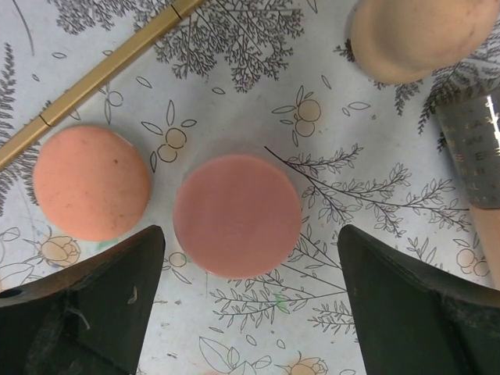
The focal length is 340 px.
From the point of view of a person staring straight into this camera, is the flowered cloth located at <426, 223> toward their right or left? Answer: left
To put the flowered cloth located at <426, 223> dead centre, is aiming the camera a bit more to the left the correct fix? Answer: no
